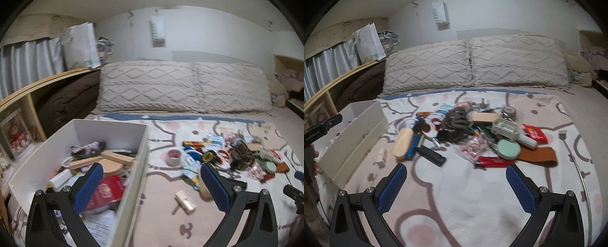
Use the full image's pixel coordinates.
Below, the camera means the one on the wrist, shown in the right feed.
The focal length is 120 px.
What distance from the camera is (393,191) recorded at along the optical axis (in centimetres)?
7.5

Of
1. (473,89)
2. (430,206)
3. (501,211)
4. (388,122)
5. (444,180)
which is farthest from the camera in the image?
(473,89)

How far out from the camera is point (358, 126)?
26.0cm

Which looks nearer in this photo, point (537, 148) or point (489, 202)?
point (489, 202)

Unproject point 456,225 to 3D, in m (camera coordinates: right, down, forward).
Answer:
(-0.001, 0.140, 0.134)

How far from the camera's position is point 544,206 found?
4.6 centimetres

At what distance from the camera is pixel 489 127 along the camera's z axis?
10.80 inches

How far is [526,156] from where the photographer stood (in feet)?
0.67

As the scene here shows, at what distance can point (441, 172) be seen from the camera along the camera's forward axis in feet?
0.71

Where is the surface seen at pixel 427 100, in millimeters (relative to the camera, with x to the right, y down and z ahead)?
(-123, -130, 471)

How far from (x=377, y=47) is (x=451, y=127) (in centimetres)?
97.1

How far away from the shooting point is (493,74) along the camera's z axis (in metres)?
0.57

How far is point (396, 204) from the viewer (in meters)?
0.17

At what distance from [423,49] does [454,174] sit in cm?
79.6

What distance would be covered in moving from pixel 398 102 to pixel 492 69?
0.53 metres

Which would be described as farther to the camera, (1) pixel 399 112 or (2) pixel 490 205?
(1) pixel 399 112

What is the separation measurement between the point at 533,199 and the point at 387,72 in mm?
976
